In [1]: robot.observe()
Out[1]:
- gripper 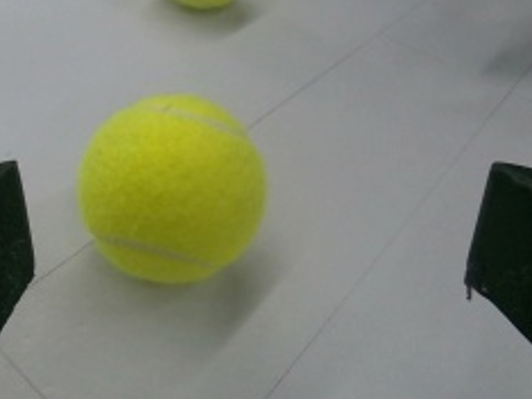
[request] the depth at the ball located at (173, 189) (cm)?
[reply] 14.7 centimetres.
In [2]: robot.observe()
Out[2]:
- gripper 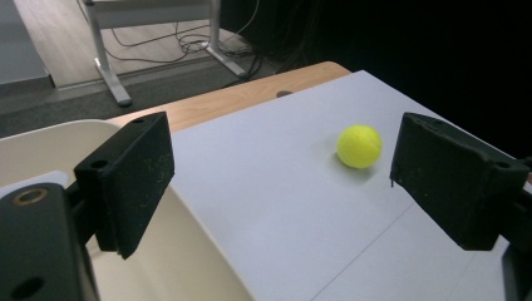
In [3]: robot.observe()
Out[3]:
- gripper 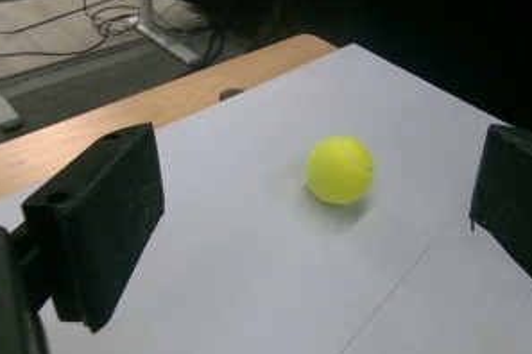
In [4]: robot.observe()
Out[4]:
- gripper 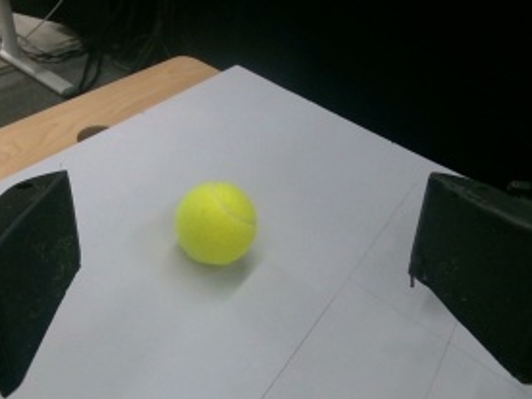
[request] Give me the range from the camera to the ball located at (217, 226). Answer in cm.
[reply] 31.3 centimetres.
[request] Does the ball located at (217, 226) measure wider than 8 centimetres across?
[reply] No.
